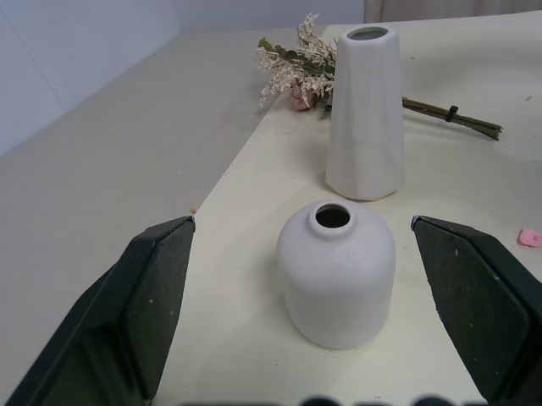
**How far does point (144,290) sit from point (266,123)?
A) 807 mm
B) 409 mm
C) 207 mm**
B) 409 mm

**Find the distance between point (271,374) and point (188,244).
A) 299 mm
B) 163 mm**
B) 163 mm

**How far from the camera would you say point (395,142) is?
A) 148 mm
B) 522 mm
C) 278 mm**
C) 278 mm

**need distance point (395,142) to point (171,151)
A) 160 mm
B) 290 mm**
B) 290 mm

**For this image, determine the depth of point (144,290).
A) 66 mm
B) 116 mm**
A) 66 mm

